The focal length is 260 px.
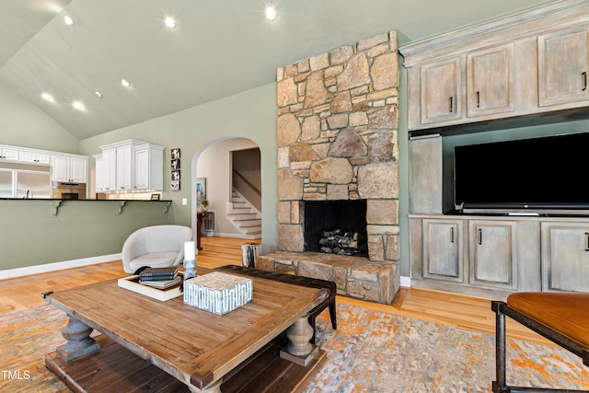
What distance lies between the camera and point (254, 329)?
3.86ft

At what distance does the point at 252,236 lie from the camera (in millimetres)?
7641

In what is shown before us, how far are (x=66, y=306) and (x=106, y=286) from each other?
33cm

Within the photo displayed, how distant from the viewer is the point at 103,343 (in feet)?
5.84

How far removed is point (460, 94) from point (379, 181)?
1.26 m

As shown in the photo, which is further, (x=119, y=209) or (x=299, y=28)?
(x=119, y=209)

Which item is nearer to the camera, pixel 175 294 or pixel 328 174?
pixel 175 294

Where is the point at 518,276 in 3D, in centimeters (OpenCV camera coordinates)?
(222, 79, 261)

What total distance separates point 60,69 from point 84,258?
12.2ft

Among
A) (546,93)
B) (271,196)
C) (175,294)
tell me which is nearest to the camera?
(175,294)

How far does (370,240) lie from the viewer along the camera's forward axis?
3.13 m

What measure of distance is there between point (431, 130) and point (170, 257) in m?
3.44

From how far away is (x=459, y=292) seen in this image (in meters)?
2.90

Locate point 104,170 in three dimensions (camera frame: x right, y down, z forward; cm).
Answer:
(-437, -59, 606)

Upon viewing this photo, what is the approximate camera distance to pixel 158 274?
1.73 m

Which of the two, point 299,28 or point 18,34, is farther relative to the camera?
point 18,34

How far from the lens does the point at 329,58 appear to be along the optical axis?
3.45m

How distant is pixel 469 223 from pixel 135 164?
19.6 feet

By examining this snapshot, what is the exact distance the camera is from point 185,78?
14.7 feet

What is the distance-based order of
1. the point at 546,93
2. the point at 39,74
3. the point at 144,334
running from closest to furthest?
the point at 144,334 → the point at 546,93 → the point at 39,74

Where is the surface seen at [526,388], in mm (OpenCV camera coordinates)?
(1126, 932, 1276)

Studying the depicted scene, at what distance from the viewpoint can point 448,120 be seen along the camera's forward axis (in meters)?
2.92

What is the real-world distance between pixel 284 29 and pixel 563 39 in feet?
9.27
